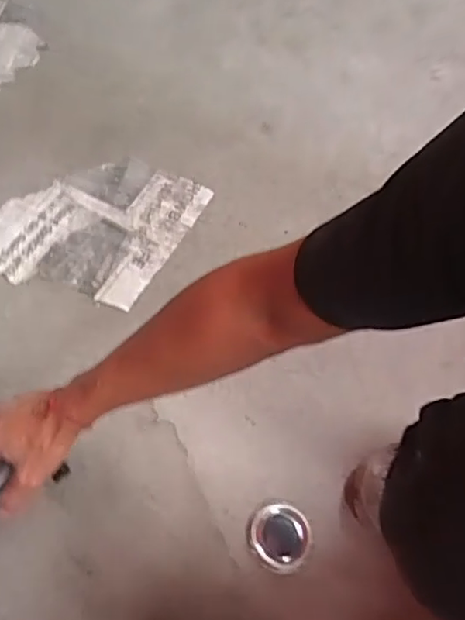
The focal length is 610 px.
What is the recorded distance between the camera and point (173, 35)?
98.9 centimetres

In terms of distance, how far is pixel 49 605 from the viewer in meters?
0.61

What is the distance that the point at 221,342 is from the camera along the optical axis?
1.514ft

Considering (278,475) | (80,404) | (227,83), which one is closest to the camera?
(80,404)

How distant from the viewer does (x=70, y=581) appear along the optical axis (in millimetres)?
625

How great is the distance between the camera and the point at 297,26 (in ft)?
3.23

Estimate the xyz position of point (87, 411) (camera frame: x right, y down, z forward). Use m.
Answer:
(-0.128, 0.089, 0.536)

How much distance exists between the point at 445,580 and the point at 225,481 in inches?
15.19

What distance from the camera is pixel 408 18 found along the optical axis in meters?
1.03

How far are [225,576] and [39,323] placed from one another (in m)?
0.35

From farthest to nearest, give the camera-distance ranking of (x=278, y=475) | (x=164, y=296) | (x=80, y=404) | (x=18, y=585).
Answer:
(x=164, y=296) → (x=278, y=475) → (x=18, y=585) → (x=80, y=404)

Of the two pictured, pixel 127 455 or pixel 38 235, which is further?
pixel 38 235

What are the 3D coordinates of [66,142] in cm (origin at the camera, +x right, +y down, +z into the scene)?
(-26.3, -26.4, 92.9)

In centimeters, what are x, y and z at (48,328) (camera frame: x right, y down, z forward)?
(-22.8, 2.3, 74.2)

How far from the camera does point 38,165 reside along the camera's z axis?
917mm

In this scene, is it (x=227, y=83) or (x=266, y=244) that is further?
(x=227, y=83)

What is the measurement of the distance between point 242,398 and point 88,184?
373 millimetres

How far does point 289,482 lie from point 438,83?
65.1cm

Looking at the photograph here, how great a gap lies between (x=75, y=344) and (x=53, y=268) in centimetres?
11.6

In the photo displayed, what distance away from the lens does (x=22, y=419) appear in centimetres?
55.1

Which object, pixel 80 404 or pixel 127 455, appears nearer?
pixel 80 404

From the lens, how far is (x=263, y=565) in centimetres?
64.7

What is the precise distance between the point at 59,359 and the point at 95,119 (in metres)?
0.42
